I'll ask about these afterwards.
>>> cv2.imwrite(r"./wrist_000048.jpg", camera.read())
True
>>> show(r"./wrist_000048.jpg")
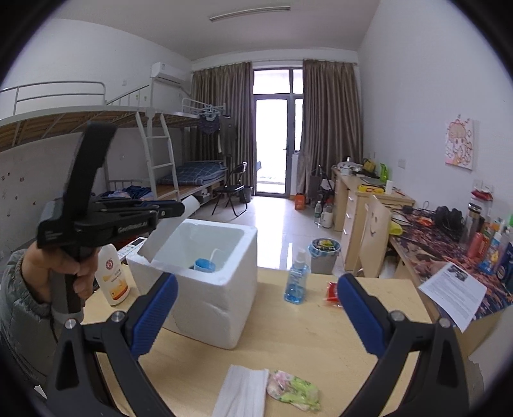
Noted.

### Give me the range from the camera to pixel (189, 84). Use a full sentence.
The distance from the camera to pixel (189, 84) comes out to 3.23 m.

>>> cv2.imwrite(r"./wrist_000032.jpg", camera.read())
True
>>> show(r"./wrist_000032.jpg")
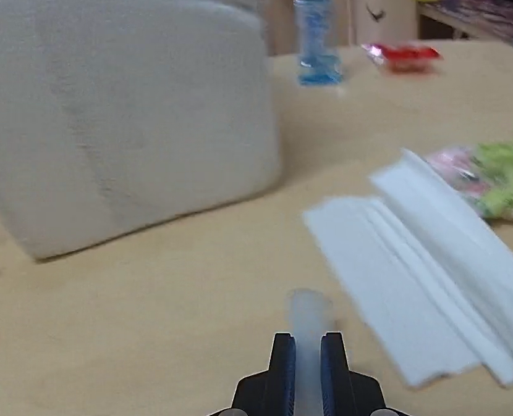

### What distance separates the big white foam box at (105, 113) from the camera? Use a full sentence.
From where the picture was taken, the big white foam box at (105, 113) is about 0.17 m away.

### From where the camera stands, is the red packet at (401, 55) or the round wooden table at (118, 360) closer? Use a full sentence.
Looking at the red packet at (401, 55) and the round wooden table at (118, 360), what sits nearer the lens is the round wooden table.

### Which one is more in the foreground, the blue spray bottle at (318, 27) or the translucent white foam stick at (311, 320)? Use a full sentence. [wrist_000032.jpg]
Out of the blue spray bottle at (318, 27) and the translucent white foam stick at (311, 320), closest to the camera is the translucent white foam stick.

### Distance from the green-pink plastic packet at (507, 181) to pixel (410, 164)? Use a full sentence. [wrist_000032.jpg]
The actual distance between pixel (410, 164) and the green-pink plastic packet at (507, 181) is close to 0.06 m.

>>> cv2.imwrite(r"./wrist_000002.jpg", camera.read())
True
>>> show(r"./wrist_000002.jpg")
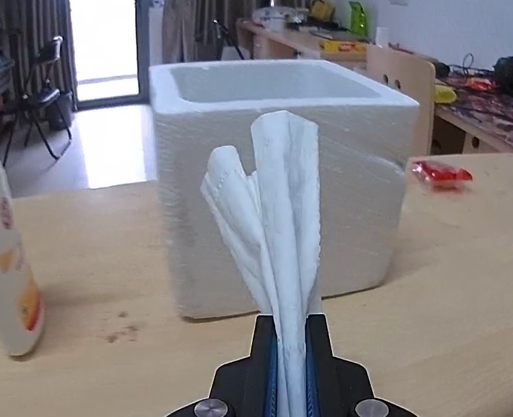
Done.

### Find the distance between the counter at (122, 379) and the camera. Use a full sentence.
Along the camera's viewing axis, the counter at (122, 379) is 0.26 m out.

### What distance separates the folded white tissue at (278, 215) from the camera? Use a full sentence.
The folded white tissue at (278, 215) has a depth from the camera of 0.12 m.

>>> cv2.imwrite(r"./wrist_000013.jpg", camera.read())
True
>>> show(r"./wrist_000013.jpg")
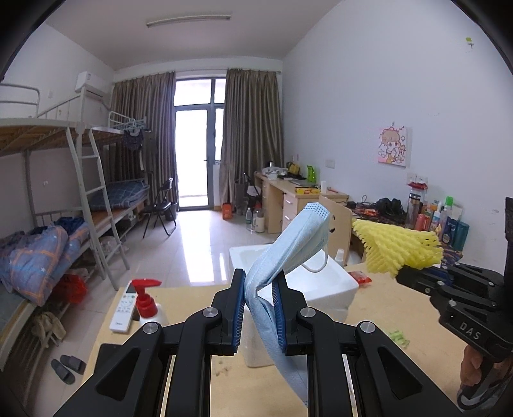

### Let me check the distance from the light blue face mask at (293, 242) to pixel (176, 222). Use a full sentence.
Measured point to point, the light blue face mask at (293, 242) and pixel (176, 222) are 3.23 m apart.

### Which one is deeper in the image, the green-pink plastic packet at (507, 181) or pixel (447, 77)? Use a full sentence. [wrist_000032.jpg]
Of the two, pixel (447, 77) and the green-pink plastic packet at (507, 181), the farther is pixel (447, 77).

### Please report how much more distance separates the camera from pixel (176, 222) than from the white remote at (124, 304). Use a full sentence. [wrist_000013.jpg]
Pixel (176, 222) sits deeper in the scene than the white remote at (124, 304), by 2.69 m.

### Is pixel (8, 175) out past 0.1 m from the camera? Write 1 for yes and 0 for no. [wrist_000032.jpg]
1

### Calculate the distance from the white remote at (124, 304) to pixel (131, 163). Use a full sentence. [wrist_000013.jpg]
Going straight from the white remote at (124, 304) to pixel (131, 163) covers 3.52 m.

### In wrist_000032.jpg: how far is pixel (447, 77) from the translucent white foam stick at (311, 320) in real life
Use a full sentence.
A string stretched from the translucent white foam stick at (311, 320) to pixel (447, 77) would measure 0.33 m.

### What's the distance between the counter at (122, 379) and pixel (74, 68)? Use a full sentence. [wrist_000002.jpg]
The distance separating the counter at (122, 379) and pixel (74, 68) is roughly 3.66 m.

